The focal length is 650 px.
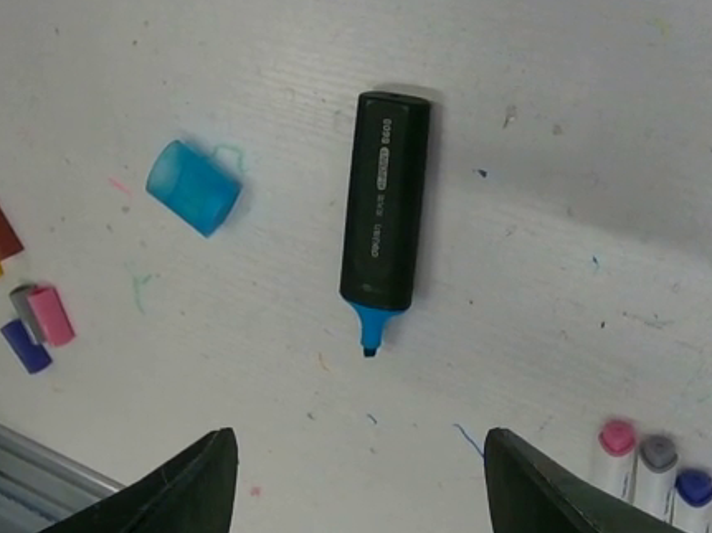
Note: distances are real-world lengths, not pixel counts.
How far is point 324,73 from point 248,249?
0.081 metres

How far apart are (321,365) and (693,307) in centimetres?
14.7

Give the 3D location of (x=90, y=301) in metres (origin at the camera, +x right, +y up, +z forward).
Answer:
(-0.132, -0.018, 0.323)

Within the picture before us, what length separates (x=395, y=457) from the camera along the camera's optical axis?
285 mm

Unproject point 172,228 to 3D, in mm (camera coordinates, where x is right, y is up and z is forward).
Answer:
(-78, 16, 281)

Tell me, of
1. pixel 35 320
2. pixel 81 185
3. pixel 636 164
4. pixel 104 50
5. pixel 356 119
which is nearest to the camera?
pixel 636 164

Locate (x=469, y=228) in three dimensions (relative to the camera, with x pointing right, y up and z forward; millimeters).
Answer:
(39, 13, 226)

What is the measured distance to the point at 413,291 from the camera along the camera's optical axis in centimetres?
24.5

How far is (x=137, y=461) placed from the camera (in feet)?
1.204

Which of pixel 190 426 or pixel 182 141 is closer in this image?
pixel 182 141

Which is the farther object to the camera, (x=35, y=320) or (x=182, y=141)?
(x=35, y=320)

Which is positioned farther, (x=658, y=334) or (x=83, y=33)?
(x=83, y=33)

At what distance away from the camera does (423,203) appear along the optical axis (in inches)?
9.00

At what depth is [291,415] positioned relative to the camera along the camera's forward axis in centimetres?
30.0

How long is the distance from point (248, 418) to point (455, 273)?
13.8cm

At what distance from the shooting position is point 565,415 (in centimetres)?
24.0

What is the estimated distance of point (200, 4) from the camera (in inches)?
9.14

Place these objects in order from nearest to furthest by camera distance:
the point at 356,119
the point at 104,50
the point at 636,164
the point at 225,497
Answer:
the point at 225,497, the point at 636,164, the point at 356,119, the point at 104,50

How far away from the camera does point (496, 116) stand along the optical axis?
206 millimetres

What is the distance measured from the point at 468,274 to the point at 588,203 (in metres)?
0.049

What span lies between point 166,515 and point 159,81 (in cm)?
19.7

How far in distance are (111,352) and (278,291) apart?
11.7cm

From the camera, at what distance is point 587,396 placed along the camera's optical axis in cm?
23.4
